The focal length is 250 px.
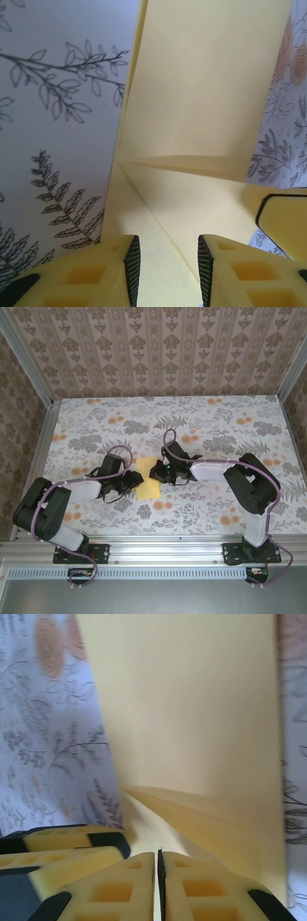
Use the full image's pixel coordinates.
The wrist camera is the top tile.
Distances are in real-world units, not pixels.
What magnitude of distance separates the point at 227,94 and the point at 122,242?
84 mm

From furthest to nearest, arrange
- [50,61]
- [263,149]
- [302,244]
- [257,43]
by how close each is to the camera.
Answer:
1. [263,149]
2. [257,43]
3. [302,244]
4. [50,61]

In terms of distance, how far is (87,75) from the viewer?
74mm

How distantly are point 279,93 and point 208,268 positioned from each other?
0.13m

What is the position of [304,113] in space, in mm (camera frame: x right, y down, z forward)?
(122, -32, 195)

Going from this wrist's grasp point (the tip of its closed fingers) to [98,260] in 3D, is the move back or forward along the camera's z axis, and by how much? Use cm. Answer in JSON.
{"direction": "back", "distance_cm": 2.2}

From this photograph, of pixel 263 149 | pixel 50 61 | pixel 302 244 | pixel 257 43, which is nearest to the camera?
pixel 50 61

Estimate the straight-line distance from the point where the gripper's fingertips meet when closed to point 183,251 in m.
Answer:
0.04

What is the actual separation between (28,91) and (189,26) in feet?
0.21

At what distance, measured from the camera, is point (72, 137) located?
7.6 centimetres

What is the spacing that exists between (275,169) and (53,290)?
17.1 cm

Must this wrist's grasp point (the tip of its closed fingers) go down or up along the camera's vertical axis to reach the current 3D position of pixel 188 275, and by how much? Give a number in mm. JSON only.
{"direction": "down", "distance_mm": 34}

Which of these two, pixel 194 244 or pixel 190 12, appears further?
pixel 194 244

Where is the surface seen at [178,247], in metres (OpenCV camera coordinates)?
(0.013, 0.047, 0.125)

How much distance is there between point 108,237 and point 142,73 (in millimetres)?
61

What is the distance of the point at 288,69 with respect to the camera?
15.8cm

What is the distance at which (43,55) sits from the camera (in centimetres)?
6.6

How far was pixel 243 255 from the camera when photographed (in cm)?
7.0

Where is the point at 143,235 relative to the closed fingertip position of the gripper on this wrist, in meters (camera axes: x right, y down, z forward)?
(-0.010, 0.001, 0.013)

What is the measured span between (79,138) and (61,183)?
0.049 feet

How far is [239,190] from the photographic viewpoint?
154 millimetres

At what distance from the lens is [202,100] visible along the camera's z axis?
11.0 cm

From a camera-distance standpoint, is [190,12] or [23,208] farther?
[190,12]

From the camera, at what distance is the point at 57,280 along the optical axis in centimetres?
6.2

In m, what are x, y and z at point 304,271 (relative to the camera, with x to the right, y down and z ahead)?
(0.038, 0.030, 0.061)

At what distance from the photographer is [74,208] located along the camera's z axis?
0.270 feet
